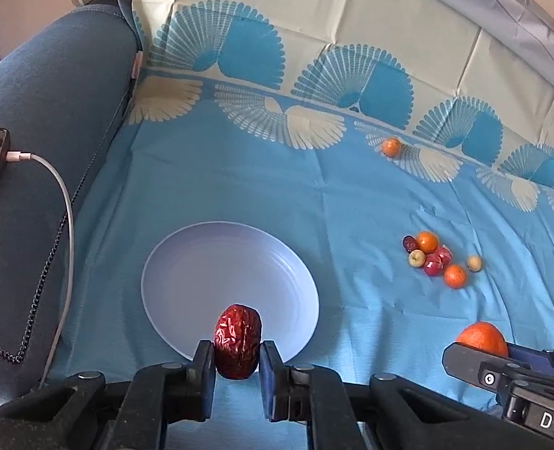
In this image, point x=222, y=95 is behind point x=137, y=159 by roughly 7.1 inches.
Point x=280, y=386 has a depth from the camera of 4.0 inches.
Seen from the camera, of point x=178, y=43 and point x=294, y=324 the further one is point x=178, y=43.
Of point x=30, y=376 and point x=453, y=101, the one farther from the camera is point x=453, y=101.
